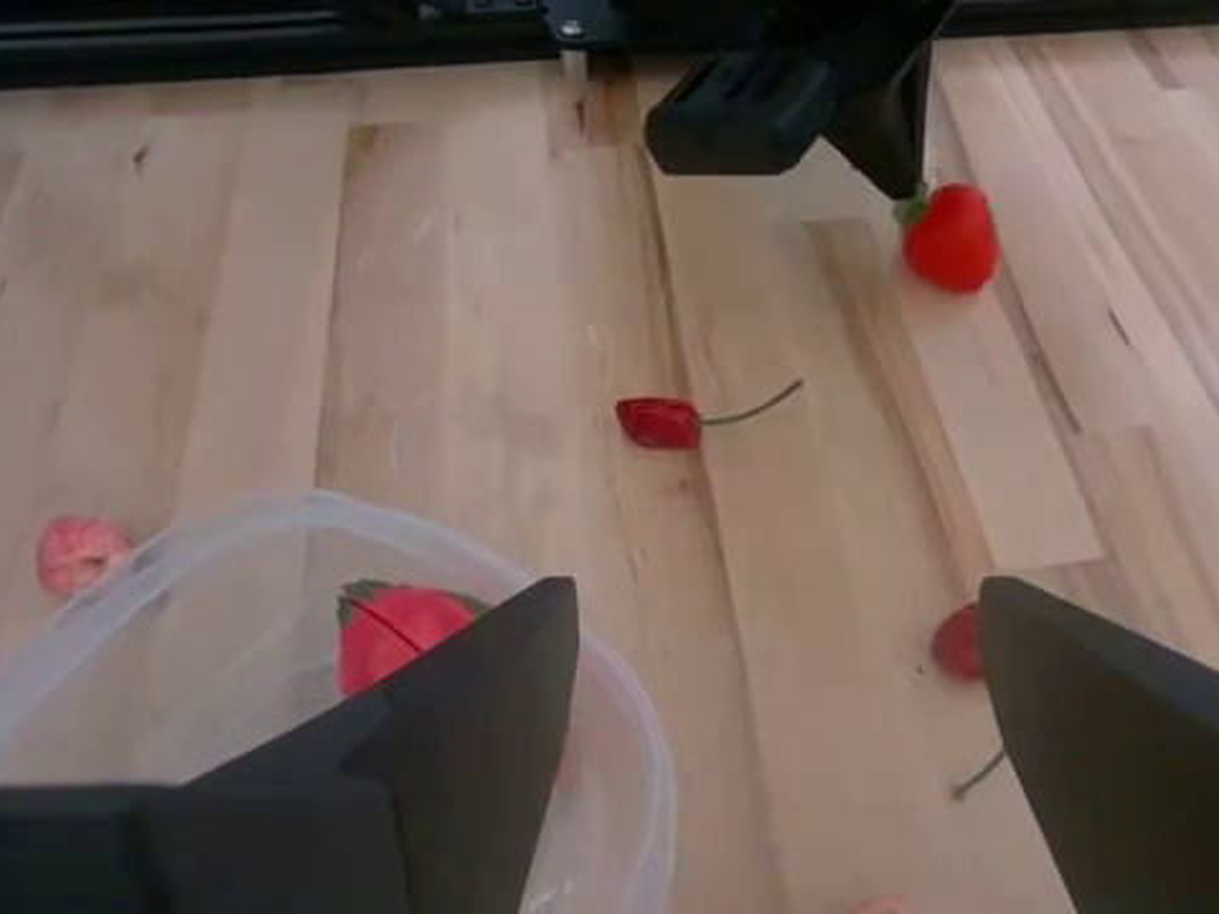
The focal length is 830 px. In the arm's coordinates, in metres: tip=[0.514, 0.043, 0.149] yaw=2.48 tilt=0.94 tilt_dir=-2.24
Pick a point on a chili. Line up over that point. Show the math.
Chili: at (664, 417)
Spot straight below the gripper: (744, 818)
Offset right in the image ≈ -0.028 m
Offset up in the image ≈ 0.132 m
Image right, in the arm's axes = (cos(yaw), sin(yaw)) = (cos(2.48), sin(2.48)) = (-0.789, 0.614)
Image up, in the arm's axes = (-sin(yaw), cos(yaw)) = (-0.614, -0.789)
Move = offset right * image right + offset up * image up = -0.028 * (-0.789, 0.614) + 0.132 * (-0.614, -0.789) = (-0.059, -0.121) m
Target = tip + move = (0.514, 0.043) + (-0.059, -0.121) = (0.455, -0.078) m
Distance to move = sqrt((-0.059)^2 + (-0.121)^2) = 0.135 m
Lined up before the move (within 0.02 m)? 0.135 >= 0.02, so no
